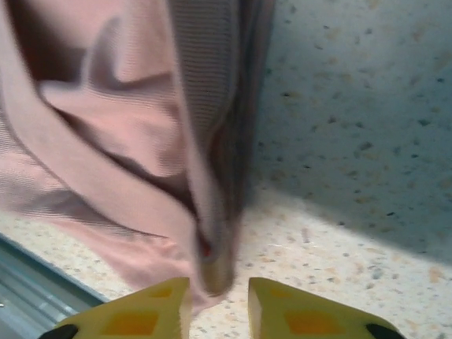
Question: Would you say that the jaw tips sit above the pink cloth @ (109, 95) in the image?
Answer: No

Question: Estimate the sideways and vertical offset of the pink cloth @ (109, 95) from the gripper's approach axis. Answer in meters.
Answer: Left: 0.036 m; up: 0.052 m

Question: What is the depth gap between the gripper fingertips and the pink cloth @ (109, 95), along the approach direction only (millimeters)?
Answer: 33 mm

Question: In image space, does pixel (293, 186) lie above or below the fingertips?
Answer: Above

